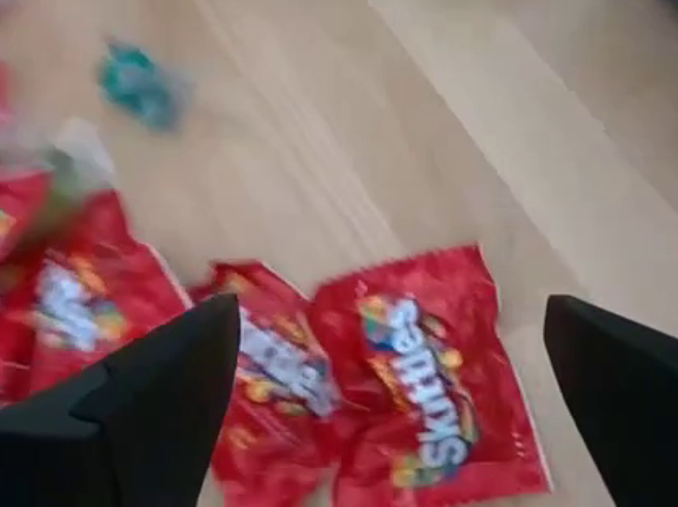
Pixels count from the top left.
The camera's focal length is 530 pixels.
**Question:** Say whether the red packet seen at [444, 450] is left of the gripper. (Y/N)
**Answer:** N

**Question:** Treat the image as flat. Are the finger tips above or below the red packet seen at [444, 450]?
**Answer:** above

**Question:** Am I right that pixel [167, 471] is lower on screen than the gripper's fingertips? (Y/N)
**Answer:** Y

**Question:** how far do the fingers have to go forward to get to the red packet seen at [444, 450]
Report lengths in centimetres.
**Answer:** ~3.4cm

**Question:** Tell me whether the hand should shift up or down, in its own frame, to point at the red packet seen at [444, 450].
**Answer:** down

